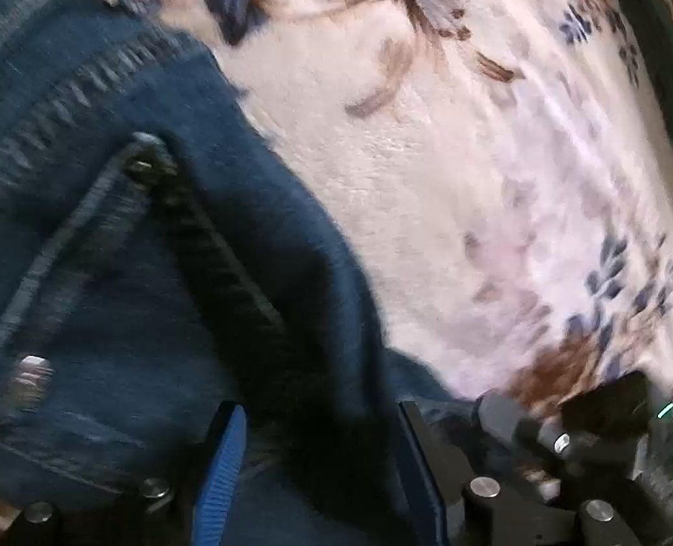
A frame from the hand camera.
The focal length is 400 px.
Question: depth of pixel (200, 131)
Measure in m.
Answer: The camera is 0.101m from pixel (200, 131).

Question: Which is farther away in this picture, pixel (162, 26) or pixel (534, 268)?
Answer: My answer is pixel (534, 268).

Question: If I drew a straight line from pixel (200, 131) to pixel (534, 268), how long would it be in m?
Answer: Somewhere around 0.197m.

